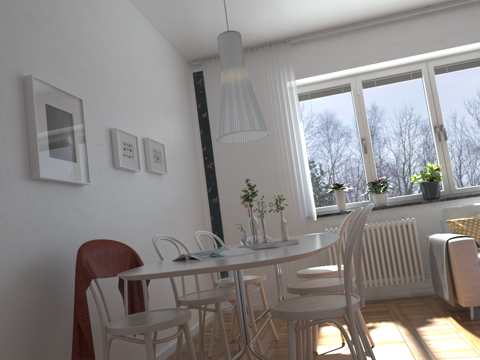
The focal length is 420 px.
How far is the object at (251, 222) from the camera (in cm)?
273.9
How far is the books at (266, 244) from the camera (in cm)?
210.7
